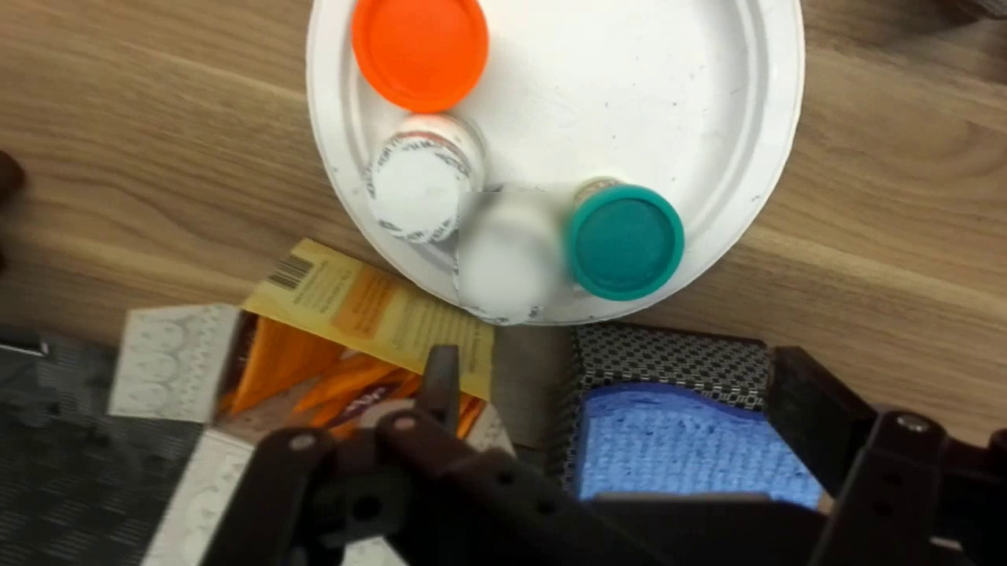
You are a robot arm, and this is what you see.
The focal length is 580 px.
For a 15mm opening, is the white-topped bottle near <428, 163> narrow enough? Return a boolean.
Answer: False
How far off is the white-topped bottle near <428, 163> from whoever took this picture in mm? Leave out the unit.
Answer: 204
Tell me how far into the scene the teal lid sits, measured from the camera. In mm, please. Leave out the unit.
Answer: 246
